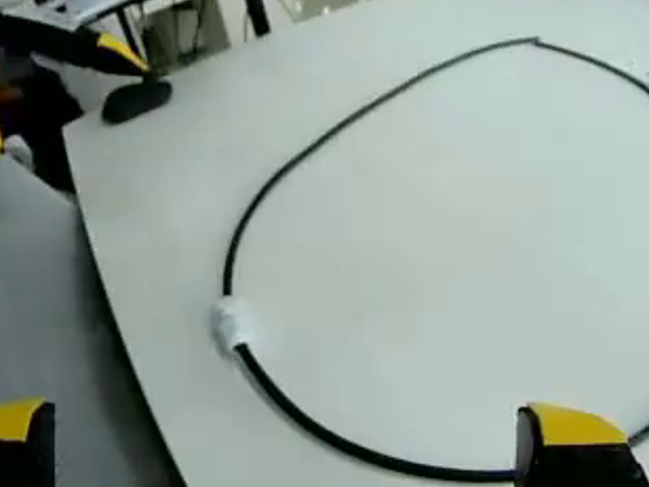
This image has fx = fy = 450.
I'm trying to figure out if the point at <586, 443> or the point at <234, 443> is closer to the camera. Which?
point at <586, 443>
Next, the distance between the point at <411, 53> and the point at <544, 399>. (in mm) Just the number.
453
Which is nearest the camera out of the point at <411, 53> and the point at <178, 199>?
point at <178, 199>
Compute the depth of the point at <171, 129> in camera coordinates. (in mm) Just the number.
466
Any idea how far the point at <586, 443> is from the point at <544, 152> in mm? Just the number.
318
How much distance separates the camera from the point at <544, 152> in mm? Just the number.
342
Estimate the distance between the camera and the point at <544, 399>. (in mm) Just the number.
200
